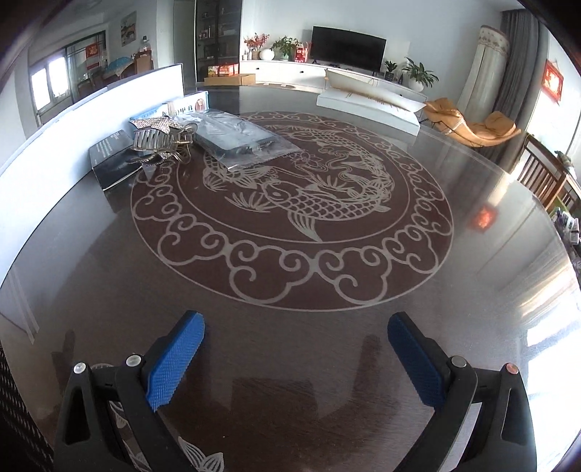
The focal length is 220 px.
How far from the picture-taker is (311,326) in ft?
0.400

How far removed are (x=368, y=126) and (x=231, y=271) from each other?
1.121ft

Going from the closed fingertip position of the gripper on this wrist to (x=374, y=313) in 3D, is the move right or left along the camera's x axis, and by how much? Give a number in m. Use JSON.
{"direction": "right", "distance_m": 0.049}

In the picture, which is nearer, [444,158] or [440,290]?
[440,290]

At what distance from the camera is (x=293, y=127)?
0.948ft

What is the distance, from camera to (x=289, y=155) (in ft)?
0.764

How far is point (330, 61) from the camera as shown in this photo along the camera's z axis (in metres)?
2.052

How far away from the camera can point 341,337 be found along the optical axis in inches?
4.67

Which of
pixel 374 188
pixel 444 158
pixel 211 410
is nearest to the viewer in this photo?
pixel 211 410

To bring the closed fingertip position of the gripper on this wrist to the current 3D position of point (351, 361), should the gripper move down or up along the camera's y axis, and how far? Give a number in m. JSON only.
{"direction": "down", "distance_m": 0.025}

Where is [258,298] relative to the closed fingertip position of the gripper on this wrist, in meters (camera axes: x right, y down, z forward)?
(-0.022, -0.007, 0.000)

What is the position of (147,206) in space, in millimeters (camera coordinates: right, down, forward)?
(-134, -40, 170)

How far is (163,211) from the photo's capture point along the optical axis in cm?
16.8

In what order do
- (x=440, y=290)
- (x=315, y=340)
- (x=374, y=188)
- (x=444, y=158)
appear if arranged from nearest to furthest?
(x=315, y=340)
(x=440, y=290)
(x=374, y=188)
(x=444, y=158)

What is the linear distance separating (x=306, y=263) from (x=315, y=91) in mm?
2932

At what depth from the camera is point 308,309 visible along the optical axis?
128 mm

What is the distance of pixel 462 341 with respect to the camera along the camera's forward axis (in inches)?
4.58

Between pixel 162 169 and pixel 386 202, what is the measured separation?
0.786 feet

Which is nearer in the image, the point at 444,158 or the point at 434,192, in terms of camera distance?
the point at 434,192

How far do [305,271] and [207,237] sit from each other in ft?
0.244

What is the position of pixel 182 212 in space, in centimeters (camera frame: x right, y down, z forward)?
(-9.3, -3.1, 16.8)

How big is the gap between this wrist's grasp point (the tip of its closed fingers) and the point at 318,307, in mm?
13

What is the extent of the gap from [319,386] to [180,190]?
0.193 m

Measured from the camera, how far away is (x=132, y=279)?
12.6cm

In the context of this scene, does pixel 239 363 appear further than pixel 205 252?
No

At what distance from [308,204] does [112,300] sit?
0.171 m

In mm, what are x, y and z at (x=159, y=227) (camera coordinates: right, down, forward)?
(-108, -18, 156)
